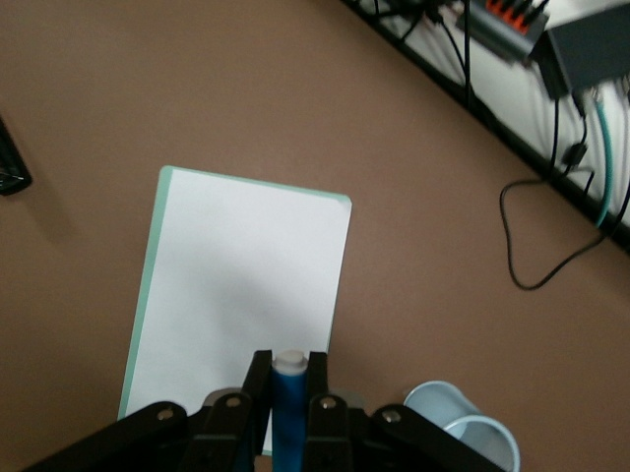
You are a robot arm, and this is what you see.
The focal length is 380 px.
depth to the spot at (334,119) = 444 millimetres
the spot at (157,408) camera depth = 111 millimetres
the blue marker at (287,413) / the spot at (491,153) distance = 418 millimetres
camera-to-spot at (483,42) distance = 460 millimetres
the blue marker at (287,413) rearward offset from the spot at (415,432) = 39 millimetres
depth reading for the spot at (491,153) = 455 millimetres
depth to the spot at (60,285) = 419 millimetres
the spot at (162,150) distance from viewpoint = 430 millimetres
